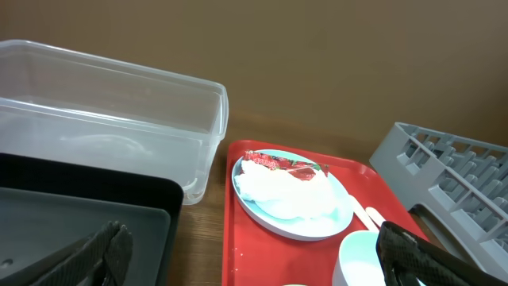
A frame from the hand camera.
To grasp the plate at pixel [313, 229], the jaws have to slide right.
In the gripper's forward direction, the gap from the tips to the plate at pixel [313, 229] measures 18.4 cm.
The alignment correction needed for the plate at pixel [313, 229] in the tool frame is 7.7 cm right and 17.8 cm down.
